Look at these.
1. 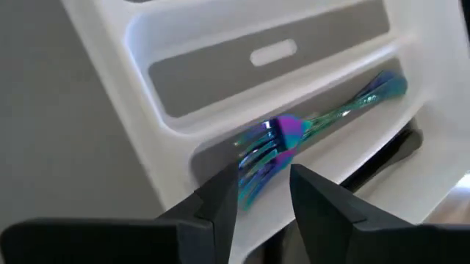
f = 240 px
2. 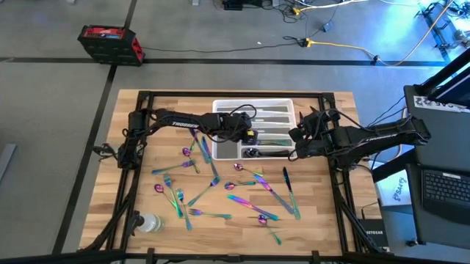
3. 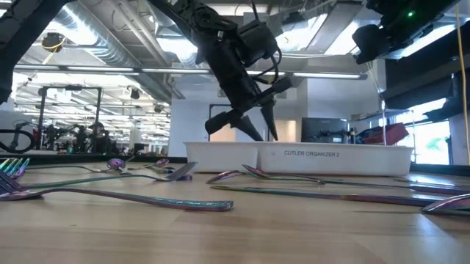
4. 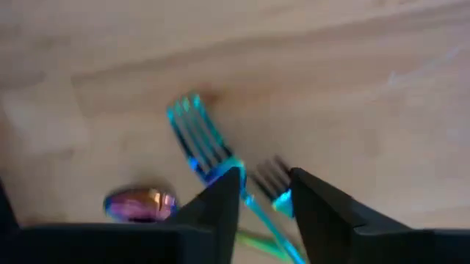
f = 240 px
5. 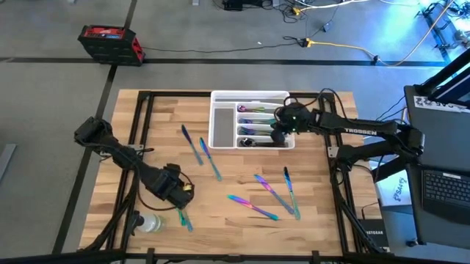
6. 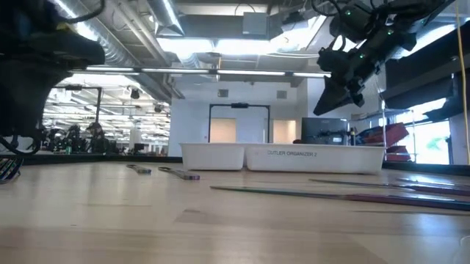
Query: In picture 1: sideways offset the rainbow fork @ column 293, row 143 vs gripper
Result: right by 1.2 inches
